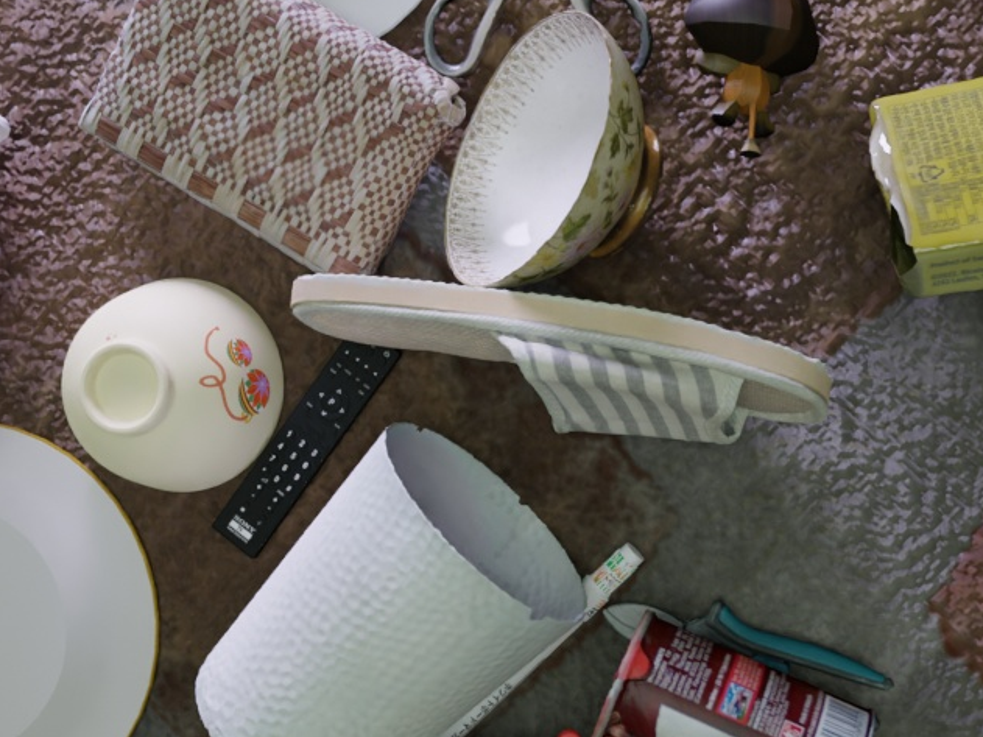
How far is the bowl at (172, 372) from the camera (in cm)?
75.2
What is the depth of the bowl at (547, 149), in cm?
70.7
